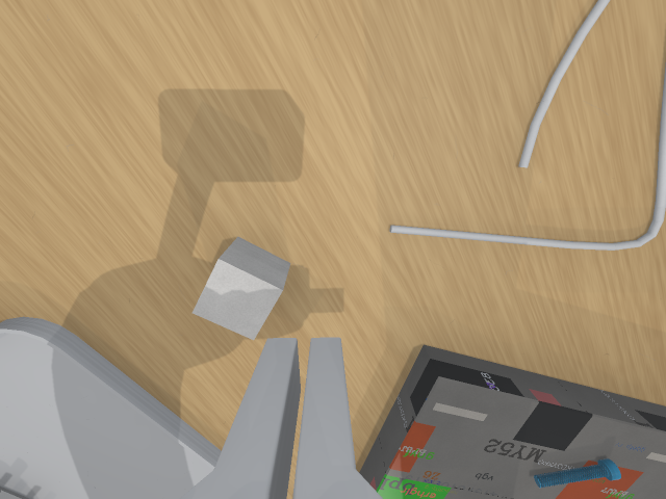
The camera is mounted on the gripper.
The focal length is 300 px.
The distance from the camera to the bolt located at (x=580, y=474) comes out to 6.5 inches.
The point at (x=33, y=405) sits 6.9 inches from the camera.
The point at (x=164, y=476) sits 7.8 inches from the camera.
Straight-line distance, the cube located at (x=242, y=288) to the box located at (x=511, y=436): 6.3 inches.
A straight line from the point at (x=594, y=481) to the bolt located at (x=580, y=474) would be 1.0 inches long.
The camera is separated from the box located at (x=511, y=436) by 6.3 inches.
